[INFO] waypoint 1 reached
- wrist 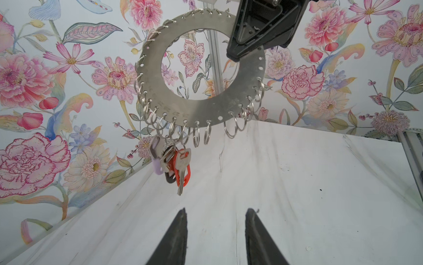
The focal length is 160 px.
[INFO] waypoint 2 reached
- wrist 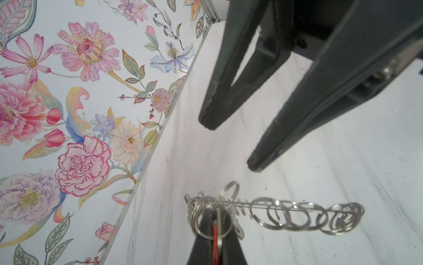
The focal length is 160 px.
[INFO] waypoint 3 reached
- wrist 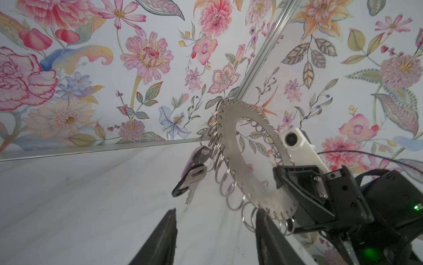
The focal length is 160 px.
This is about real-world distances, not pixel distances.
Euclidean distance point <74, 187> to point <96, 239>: 0.13 metres.
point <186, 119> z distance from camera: 0.76 metres.
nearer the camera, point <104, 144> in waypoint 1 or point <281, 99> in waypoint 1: Point <104, 144> in waypoint 1.
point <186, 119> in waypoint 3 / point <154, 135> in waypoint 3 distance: 0.16 metres.
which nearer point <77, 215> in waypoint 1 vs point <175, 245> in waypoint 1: Point <175, 245> in waypoint 1.
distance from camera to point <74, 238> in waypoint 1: 0.41 metres.
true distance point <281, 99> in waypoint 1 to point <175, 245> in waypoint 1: 0.78 metres.
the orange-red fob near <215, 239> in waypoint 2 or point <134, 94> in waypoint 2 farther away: Point <134, 94> in waypoint 2.
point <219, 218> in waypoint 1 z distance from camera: 0.39 metres.
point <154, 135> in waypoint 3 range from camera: 0.70 metres.
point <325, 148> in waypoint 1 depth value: 0.53 metres.
